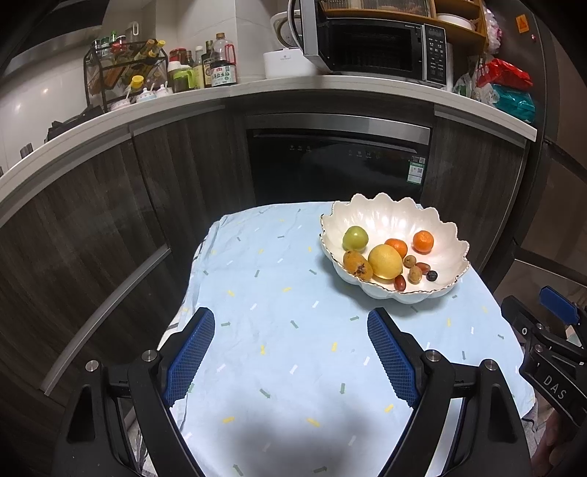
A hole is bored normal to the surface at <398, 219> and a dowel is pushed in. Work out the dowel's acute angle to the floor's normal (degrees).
45
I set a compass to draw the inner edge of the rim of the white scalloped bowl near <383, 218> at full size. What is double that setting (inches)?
10.6
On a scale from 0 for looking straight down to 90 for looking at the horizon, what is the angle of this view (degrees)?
53
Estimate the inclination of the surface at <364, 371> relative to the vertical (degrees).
90
